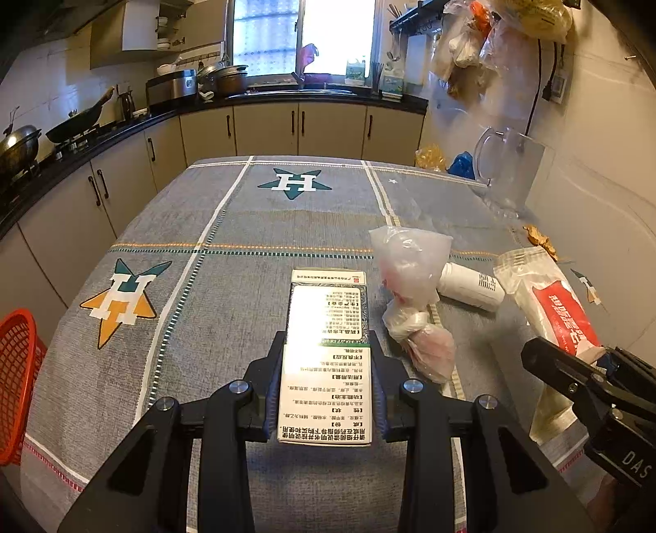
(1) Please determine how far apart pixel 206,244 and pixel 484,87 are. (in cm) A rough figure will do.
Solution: 100 centimeters
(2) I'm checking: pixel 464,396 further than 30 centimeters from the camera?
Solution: no
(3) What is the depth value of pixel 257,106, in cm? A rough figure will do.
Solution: 111 centimeters
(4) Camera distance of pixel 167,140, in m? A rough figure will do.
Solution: 1.04 meters
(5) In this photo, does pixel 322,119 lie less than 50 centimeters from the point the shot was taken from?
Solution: no
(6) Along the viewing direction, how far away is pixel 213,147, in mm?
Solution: 1248 millimeters
